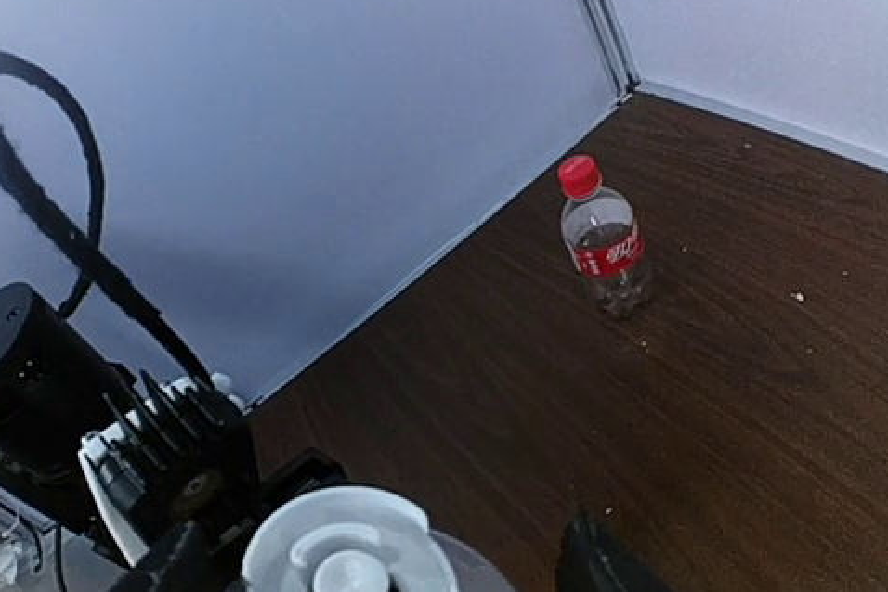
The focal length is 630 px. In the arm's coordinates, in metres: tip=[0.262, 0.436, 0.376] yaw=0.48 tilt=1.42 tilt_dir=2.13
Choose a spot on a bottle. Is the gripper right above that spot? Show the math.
Bottle: pixel (599, 225)
Where the gripper would land: (385, 557)
Offset right in the picture ≈ 0.069 m
Offset up in the picture ≈ 0.344 m
Picture right, in the arm's axes = (cos(yaw), sin(yaw)) = (cos(0.48), sin(0.48)) = (0.887, 0.462)
Picture up, in the arm's axes = (-sin(yaw), cos(yaw)) = (-0.462, 0.887)
Move = offset right × picture right + offset up × picture up = 0.069 × (0.887, 0.462) + 0.344 × (-0.462, 0.887) = (-0.098, 0.337) m
Goal = tip + move = (0.262, 0.436) + (-0.098, 0.337) = (0.164, 0.773) m
Distance to move = √((-0.098)² + 0.337²) = 0.351 m
Lined up (within 0.02 m)? 0.351 ≥ 0.02, so no
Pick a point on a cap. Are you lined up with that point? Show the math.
Cap: pixel (578, 173)
Where the gripper would land: (385, 557)
Offset right in the picture ≈ 0.070 m
Offset up in the picture ≈ 0.354 m
Picture right, in the arm's axes = (cos(yaw), sin(yaw)) = (cos(0.48), sin(0.48)) = (0.887, 0.462)
Picture up, in the arm's axes = (-sin(yaw), cos(yaw)) = (-0.462, 0.887)
Move = offset right × picture right + offset up × picture up = 0.070 × (0.887, 0.462) + 0.354 × (-0.462, 0.887) = (-0.101, 0.346) m
Goal = tip + move = (0.262, 0.436) + (-0.101, 0.346) = (0.161, 0.782) m
Distance to move = √((-0.101)² + 0.346²) = 0.360 m
Lined up (within 0.02 m)? 0.360 ≥ 0.02, so no
